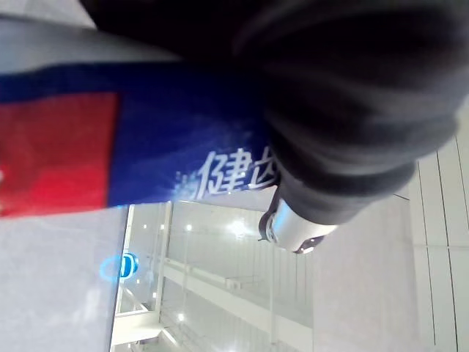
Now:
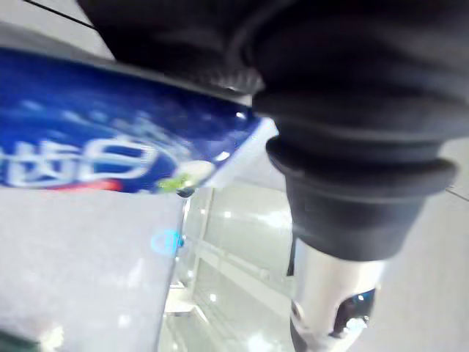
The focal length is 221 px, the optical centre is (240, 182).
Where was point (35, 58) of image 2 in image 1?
on the gripper
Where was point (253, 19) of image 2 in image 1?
on the gripper
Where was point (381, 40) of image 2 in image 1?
moved
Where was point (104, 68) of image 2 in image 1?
on the gripper
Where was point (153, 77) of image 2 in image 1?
on the gripper
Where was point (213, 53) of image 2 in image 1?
on the gripper
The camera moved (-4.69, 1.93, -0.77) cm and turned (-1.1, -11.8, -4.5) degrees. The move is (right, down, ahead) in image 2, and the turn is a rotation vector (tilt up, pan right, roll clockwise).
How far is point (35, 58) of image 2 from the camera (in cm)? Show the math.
Same point in image 1: it moves with the camera, so can't triangulate
Depth ≈ 6.1 cm
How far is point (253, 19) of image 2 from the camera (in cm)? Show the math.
Same point in image 1: it moves with the camera, so can't triangulate
Depth ≈ 6.6 cm
